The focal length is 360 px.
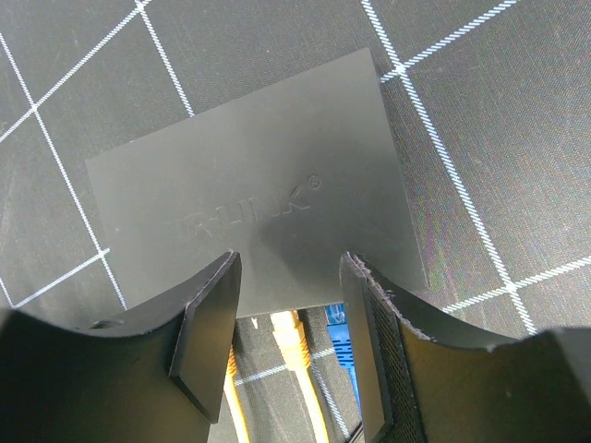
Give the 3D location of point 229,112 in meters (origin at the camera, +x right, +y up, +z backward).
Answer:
(-0.030, 0.049, -0.162)

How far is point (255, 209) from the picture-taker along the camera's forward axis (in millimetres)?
163

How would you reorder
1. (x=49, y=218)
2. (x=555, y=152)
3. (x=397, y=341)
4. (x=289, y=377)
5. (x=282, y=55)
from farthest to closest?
1. (x=49, y=218)
2. (x=289, y=377)
3. (x=282, y=55)
4. (x=555, y=152)
5. (x=397, y=341)

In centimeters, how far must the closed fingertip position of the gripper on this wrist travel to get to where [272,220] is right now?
2.3

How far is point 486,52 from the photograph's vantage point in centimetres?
14.9

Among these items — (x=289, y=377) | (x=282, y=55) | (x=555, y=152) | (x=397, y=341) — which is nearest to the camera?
(x=397, y=341)

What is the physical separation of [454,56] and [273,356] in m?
0.173

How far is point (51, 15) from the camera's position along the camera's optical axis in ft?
0.728

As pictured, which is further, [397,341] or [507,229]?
[507,229]

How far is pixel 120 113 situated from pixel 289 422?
20.4cm

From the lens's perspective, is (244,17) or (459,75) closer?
(459,75)

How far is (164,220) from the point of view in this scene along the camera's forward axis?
0.180 m

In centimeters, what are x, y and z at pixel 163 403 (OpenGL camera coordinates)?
(-2.6, -3.5, -6.9)

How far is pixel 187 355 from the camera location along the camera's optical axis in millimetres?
81

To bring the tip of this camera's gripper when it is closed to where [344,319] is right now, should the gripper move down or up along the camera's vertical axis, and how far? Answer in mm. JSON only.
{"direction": "down", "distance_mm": 27}

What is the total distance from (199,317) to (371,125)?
97mm

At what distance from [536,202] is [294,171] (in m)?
0.102

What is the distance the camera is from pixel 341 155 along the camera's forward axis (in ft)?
0.484

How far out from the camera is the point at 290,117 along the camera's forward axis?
153 mm

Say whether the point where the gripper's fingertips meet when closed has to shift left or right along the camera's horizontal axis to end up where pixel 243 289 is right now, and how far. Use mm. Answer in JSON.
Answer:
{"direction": "left", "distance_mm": 22}

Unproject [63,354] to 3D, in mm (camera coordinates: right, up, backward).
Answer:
(-28, -16, -43)

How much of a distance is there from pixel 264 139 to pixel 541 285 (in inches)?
5.29

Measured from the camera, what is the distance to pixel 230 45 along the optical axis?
0.610 ft

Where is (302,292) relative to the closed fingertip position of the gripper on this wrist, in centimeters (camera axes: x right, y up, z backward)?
(0.5, -1.3, -1.1)

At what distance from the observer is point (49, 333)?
0.040 meters

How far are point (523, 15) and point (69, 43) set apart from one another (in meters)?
0.244

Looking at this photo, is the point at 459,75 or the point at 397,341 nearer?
the point at 397,341
